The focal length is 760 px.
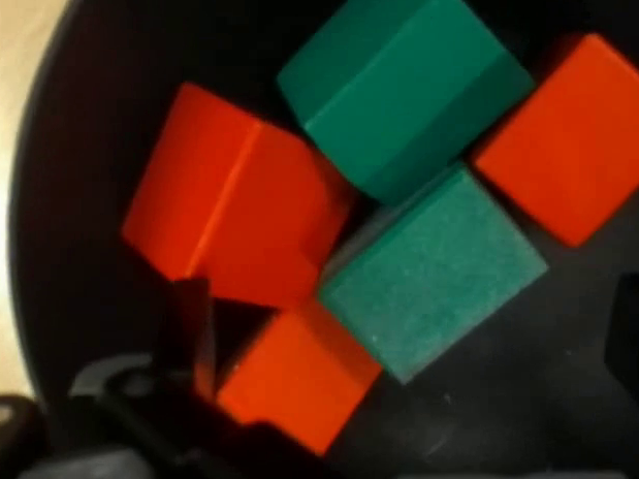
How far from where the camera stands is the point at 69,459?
106mm

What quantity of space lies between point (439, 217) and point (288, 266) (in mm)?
34

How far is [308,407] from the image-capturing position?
173 mm

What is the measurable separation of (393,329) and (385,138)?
0.126 feet

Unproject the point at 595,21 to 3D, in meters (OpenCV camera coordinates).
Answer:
(0.056, -0.044, 0.158)

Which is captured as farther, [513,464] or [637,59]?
[513,464]

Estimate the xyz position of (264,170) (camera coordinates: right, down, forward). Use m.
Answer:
(-0.010, -0.013, 0.145)

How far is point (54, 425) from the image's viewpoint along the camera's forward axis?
0.367 ft

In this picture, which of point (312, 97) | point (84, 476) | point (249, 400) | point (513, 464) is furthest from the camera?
point (513, 464)

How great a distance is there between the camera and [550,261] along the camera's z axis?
0.622 ft

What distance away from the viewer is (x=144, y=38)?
13.4 cm

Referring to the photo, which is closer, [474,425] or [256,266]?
[256,266]

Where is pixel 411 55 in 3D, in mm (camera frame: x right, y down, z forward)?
(17, -33, 139)

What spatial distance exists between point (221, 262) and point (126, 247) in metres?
0.021

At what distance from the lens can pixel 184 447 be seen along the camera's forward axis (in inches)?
3.64

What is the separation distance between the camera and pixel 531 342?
0.196 m

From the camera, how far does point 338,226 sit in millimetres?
164

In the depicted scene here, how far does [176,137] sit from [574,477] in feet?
0.312

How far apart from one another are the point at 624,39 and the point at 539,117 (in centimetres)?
3.1

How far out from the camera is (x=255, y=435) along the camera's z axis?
93 mm

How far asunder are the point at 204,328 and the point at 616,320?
9.1 centimetres

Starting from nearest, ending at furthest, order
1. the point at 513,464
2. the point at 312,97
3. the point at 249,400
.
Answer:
the point at 312,97 → the point at 249,400 → the point at 513,464
